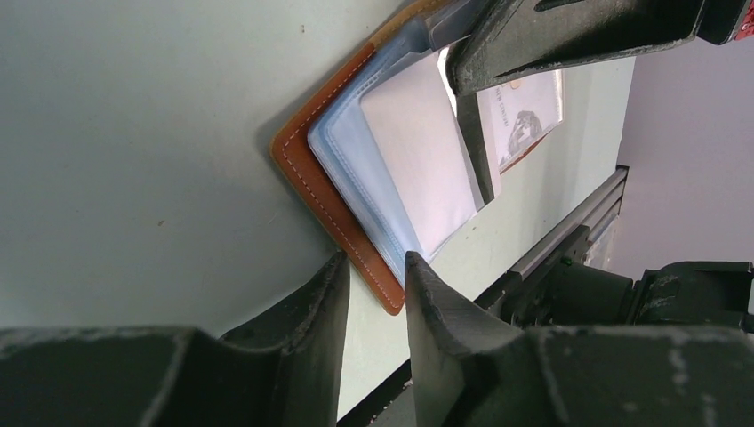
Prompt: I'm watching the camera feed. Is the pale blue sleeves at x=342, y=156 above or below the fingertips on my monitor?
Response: above

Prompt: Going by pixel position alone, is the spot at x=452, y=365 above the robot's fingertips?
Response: no

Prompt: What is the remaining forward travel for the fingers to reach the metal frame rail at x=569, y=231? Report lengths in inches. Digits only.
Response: 6

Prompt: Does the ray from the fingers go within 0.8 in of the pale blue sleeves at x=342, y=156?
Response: no

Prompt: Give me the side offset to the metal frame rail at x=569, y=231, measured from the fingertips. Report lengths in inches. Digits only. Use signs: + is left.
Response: -8

